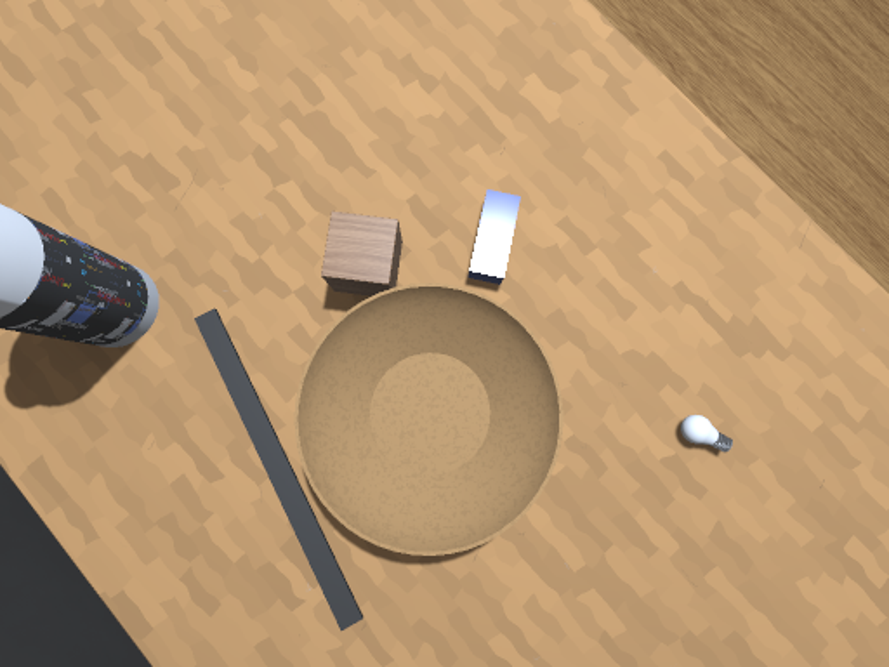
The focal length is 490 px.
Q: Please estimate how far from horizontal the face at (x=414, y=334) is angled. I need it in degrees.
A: 43°.
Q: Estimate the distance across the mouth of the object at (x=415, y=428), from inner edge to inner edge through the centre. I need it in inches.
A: 7 inches.
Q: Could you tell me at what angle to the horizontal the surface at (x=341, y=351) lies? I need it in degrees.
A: 51°.
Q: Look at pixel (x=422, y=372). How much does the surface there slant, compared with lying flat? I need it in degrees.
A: 0°.
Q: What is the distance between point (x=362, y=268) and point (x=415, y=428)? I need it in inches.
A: 5 inches.
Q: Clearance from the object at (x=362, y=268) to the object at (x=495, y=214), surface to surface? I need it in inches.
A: 2 inches.
